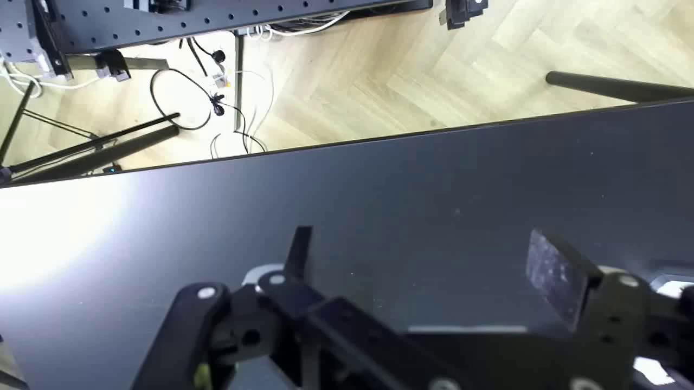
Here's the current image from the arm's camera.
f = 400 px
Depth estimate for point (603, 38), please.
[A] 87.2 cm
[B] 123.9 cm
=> [B]
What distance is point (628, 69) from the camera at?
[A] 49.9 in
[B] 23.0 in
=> [A]
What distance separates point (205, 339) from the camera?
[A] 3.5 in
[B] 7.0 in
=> [A]
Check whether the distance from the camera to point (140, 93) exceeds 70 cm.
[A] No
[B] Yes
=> [B]
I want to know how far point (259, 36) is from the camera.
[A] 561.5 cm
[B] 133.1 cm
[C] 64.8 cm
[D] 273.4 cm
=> [B]
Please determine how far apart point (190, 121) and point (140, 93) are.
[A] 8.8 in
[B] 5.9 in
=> [A]
